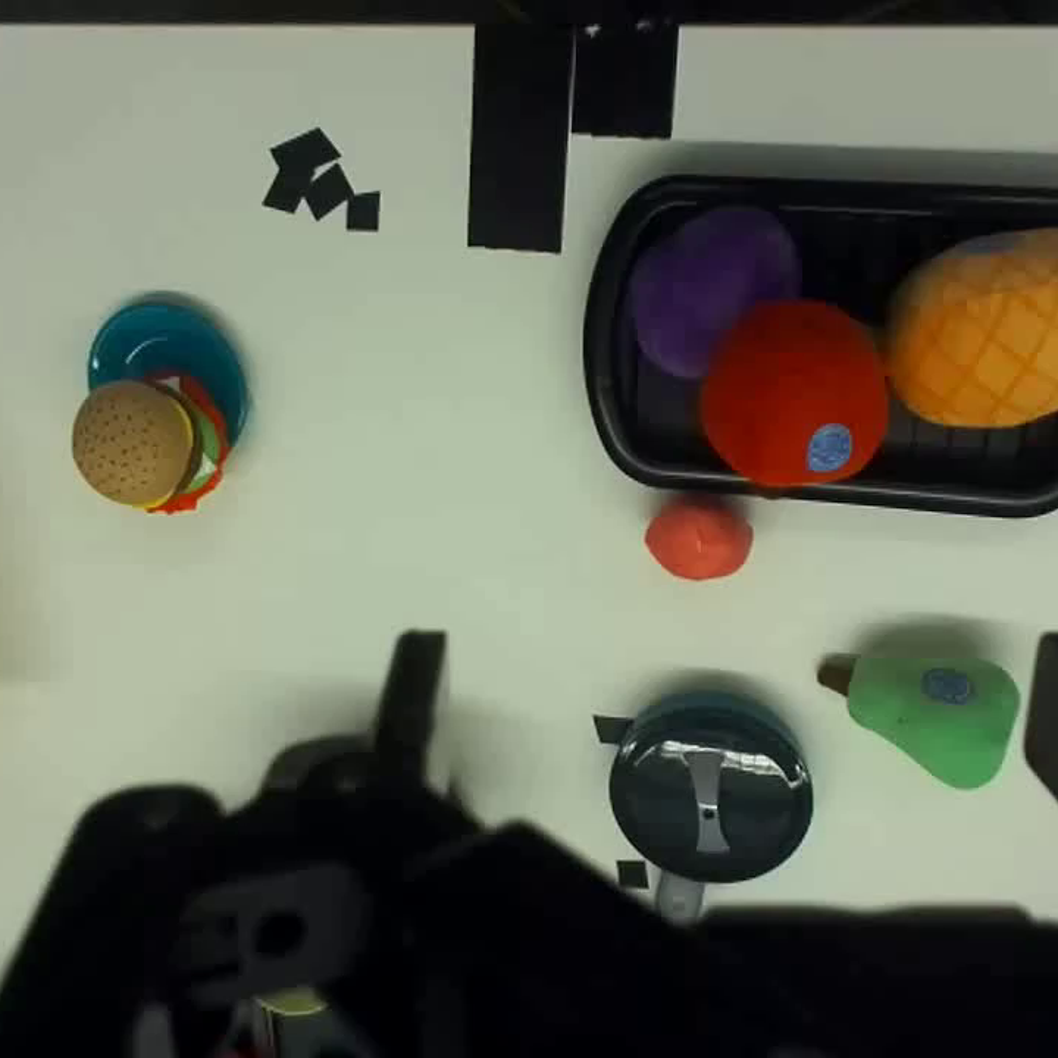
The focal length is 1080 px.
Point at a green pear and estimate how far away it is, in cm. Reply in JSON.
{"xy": [938, 716], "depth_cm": 53.4}
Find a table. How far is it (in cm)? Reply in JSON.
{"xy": [404, 557], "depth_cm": 63.0}
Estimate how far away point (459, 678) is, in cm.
64.9
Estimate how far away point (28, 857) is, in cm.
76.8
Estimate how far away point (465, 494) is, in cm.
60.9
